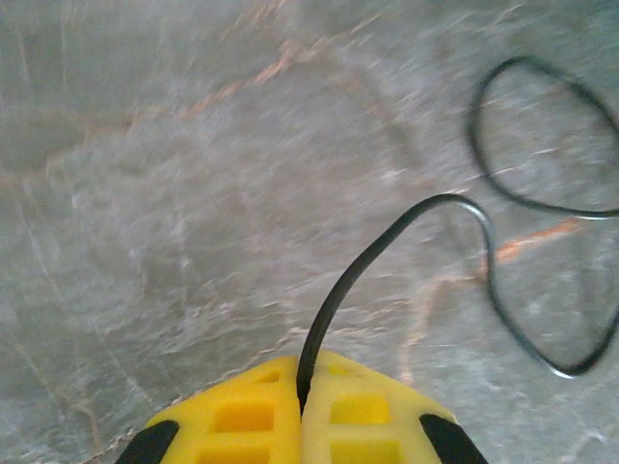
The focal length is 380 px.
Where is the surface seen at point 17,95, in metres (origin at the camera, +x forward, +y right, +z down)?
(0.101, -0.077, -0.037)

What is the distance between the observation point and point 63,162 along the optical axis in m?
0.103

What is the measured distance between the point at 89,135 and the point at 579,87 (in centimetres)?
19.0

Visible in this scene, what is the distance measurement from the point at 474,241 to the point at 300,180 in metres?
0.070

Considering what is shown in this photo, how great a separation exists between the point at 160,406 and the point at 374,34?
139mm

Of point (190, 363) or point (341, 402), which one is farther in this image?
point (190, 363)

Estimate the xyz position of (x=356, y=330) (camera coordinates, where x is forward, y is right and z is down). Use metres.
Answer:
(0.125, 0.017, 0.032)

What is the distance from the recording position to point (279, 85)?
0.123m

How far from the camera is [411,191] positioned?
134mm

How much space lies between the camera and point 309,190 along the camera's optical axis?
0.123 metres

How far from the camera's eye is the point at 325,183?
0.410ft

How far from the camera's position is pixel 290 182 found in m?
0.122

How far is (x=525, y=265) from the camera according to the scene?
0.147 m

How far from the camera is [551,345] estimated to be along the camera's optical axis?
148 millimetres

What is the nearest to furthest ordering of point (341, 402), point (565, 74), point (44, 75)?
1. point (341, 402)
2. point (44, 75)
3. point (565, 74)

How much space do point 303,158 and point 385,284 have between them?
1.99 inches

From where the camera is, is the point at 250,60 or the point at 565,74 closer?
the point at 250,60

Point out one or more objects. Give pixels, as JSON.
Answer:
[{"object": "cord", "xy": [406, 218]}]
